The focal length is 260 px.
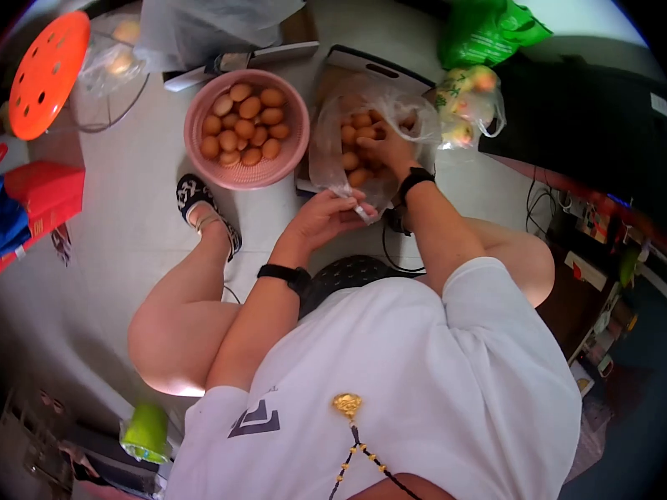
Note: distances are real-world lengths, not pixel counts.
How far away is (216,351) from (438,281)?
30.7 cm

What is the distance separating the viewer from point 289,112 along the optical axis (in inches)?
20.79

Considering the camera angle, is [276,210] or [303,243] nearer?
[303,243]

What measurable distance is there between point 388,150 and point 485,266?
0.275 meters

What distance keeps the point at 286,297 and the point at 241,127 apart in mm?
391

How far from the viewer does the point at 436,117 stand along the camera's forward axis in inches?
15.55

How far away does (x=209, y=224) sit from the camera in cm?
54.5

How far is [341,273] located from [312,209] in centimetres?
32.4

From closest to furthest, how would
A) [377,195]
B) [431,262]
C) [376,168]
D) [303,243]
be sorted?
1. [431,262]
2. [303,243]
3. [377,195]
4. [376,168]

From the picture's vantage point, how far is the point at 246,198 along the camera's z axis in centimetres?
63.2

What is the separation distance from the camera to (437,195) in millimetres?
369

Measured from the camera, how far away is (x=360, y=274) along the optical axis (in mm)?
680

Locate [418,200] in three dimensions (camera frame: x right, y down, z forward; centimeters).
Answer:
(13.2, -7.8, 37.9)

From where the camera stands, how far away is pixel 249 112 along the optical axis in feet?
1.517

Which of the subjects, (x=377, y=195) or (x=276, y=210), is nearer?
(x=377, y=195)

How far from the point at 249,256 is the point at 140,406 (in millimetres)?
1047

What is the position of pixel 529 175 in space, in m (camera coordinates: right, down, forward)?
(0.766, -0.307, 0.752)

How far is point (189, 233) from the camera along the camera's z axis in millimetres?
594

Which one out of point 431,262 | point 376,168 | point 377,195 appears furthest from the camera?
point 376,168

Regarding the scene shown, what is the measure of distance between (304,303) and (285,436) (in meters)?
0.255

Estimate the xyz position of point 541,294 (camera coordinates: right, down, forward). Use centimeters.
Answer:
(33.6, 6.3, 30.7)

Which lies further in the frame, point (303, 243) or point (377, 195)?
point (377, 195)

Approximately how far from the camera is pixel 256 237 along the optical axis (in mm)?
684
